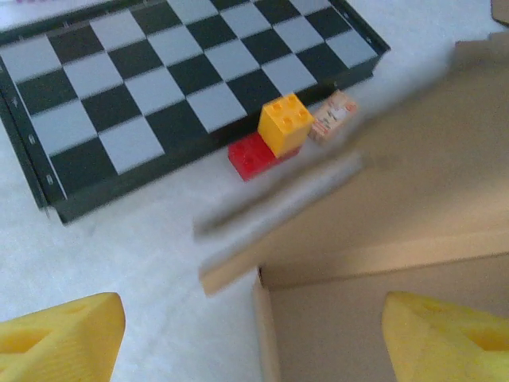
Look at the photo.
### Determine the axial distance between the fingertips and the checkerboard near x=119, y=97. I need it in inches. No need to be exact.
About 8 in along the axis.

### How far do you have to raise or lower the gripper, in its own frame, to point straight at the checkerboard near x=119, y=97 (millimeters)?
It's 28 mm up in the gripper's frame.

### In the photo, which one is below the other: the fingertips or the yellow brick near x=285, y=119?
The fingertips appear below the yellow brick near x=285, y=119 in the photo.

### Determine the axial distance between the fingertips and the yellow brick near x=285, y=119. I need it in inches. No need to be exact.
About 7 in along the axis.

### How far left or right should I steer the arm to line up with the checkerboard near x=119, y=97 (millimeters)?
About 112 mm left.

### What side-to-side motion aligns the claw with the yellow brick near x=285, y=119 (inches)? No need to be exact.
It's 1 in right.

